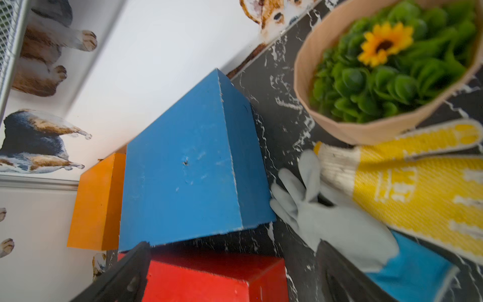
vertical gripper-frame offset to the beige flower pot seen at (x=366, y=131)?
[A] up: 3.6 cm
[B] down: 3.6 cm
A
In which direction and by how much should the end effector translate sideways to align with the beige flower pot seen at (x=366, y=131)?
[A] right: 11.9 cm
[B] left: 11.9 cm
A
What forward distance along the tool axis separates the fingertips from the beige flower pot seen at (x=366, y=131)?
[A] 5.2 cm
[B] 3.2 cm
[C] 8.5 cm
C
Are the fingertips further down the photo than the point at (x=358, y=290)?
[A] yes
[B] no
B
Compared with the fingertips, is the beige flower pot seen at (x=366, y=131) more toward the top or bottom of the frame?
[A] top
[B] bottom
A
